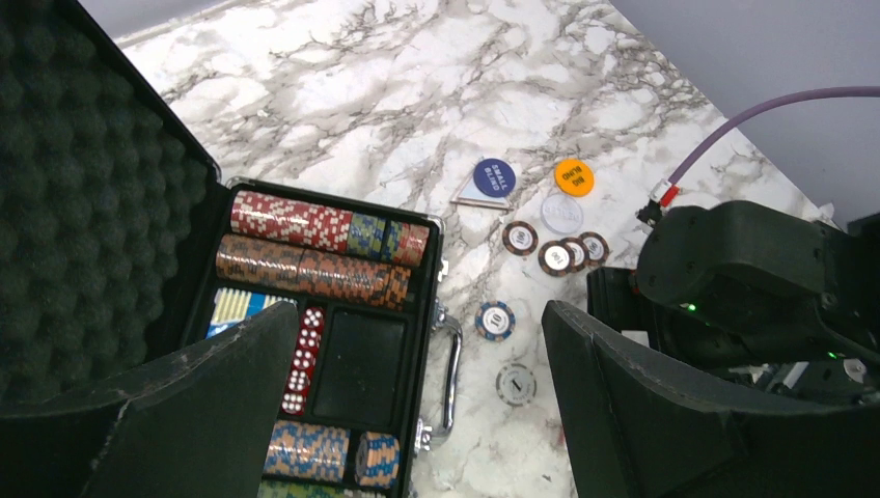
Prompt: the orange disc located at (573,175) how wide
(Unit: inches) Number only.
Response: 1.8

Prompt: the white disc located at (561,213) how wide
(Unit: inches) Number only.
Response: 2.0

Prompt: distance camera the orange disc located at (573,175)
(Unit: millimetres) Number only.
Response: 529

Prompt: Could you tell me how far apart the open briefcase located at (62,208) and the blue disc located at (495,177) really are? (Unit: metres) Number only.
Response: 0.372

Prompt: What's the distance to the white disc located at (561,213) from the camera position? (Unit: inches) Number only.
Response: 20.1

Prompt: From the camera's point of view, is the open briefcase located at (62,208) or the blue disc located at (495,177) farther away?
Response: blue disc

